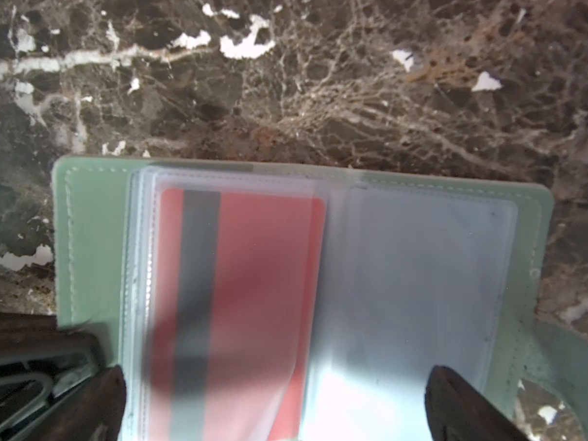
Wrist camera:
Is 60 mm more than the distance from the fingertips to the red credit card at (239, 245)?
yes
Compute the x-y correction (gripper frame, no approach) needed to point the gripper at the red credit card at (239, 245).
left by 9 mm; up by 29 mm
